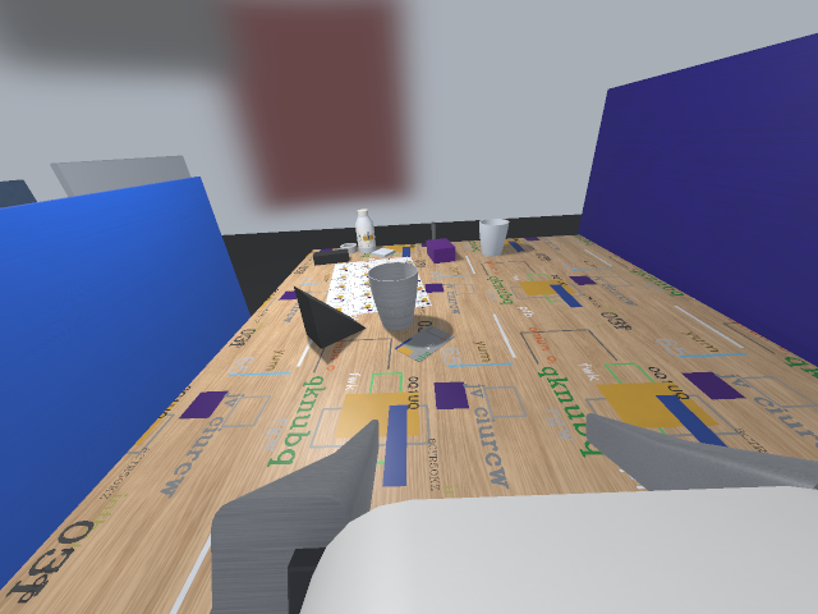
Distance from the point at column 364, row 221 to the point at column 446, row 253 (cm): 25.8
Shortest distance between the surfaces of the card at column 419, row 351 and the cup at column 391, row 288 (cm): 2.4
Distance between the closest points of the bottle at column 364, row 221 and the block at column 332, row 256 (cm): 4.6
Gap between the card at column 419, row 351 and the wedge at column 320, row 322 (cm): 8.1
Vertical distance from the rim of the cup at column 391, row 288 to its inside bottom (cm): 9.4
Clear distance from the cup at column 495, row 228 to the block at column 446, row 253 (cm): 7.9
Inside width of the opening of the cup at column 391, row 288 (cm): 8.0
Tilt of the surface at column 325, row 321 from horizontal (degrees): 90
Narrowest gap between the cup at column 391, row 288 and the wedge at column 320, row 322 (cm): 2.8
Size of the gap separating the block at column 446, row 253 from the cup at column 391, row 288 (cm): 25.7
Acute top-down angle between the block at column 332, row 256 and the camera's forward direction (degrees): 82
